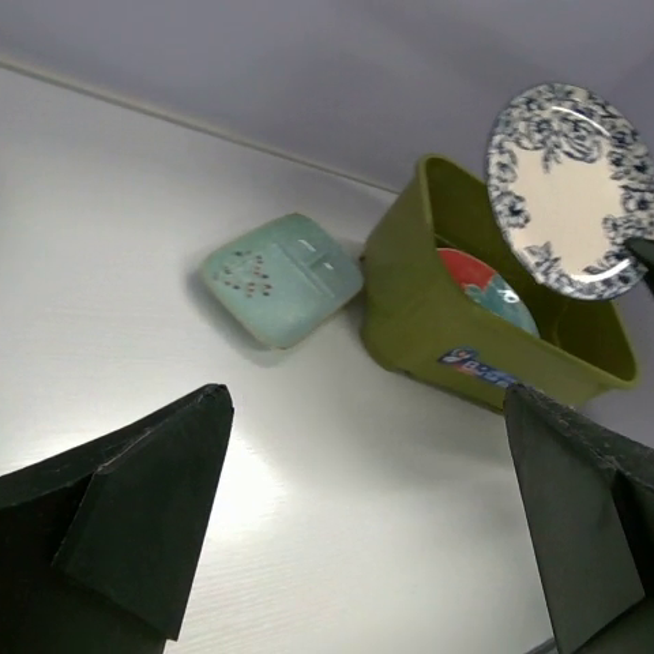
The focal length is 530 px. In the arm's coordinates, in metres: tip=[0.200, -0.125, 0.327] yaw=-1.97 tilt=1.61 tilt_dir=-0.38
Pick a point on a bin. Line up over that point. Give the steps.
Bin: pixel (427, 330)
Going straight down, the gripper lands at: (89, 625)
Error right in the image ≈ 0.230 m
Error up in the image ≈ 0.309 m
Image right, in the arm's axes = (cos(yaw), sin(yaw)) = (cos(-1.97), sin(-1.97)) = (-0.389, -0.921)
Image up, in the arm's axes = (-sin(yaw), cos(yaw)) = (0.921, -0.389)
Move = error right × image right + error up × image up = 0.230 × (-0.389, -0.921) + 0.309 × (0.921, -0.389) = (0.195, -0.332) m
Target = tip + move = (0.200, -0.125) + (0.195, -0.332) = (0.395, -0.457) m
Distance to move = √(0.195² + (-0.332)²) = 0.385 m
Already lined up (within 0.02 m)? 0.385 ≥ 0.02, so no
